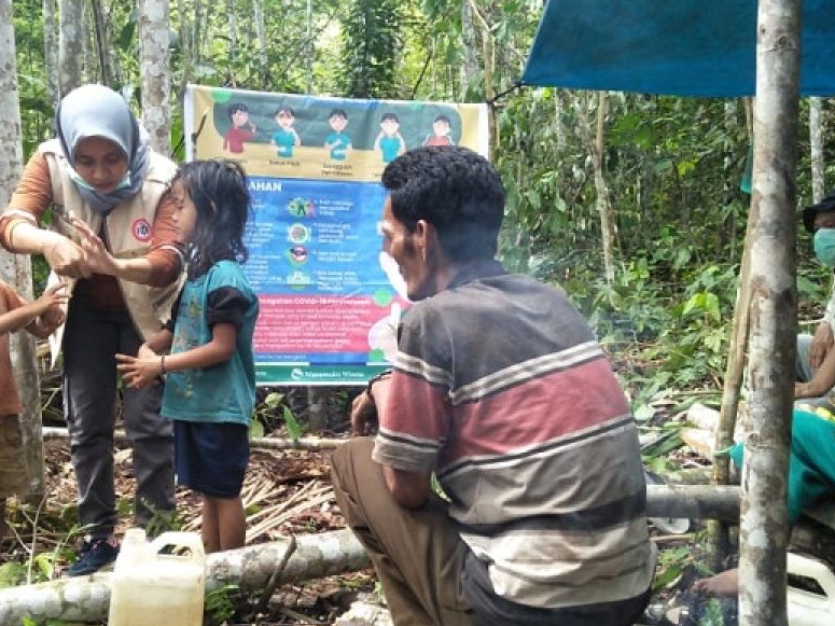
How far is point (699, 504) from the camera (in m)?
3.338
